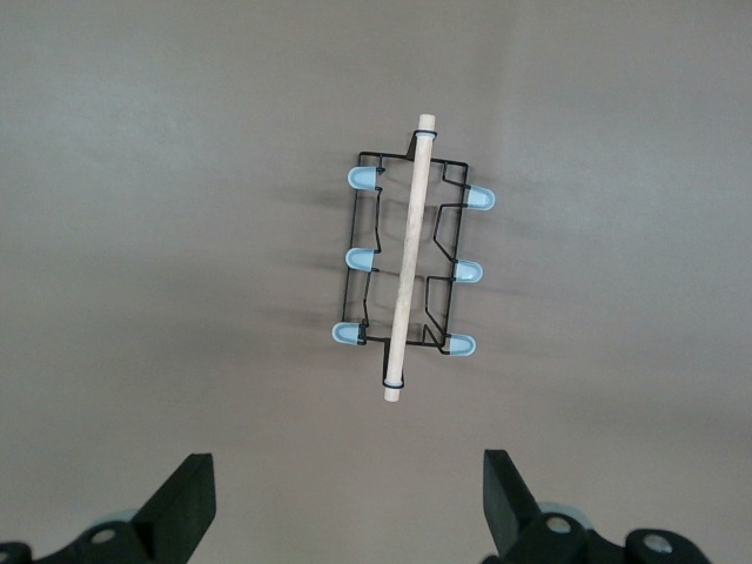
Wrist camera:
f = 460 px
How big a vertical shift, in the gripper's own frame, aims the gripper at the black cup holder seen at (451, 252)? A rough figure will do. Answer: 7 centimetres up
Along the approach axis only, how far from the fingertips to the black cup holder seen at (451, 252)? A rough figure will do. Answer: Around 41 centimetres
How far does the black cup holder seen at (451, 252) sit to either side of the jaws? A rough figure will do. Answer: 10 centimetres right
